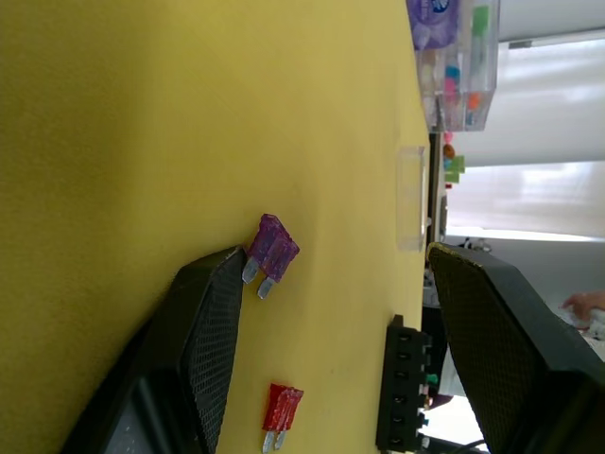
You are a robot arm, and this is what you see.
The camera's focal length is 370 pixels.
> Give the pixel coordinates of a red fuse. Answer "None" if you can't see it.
x=281, y=408
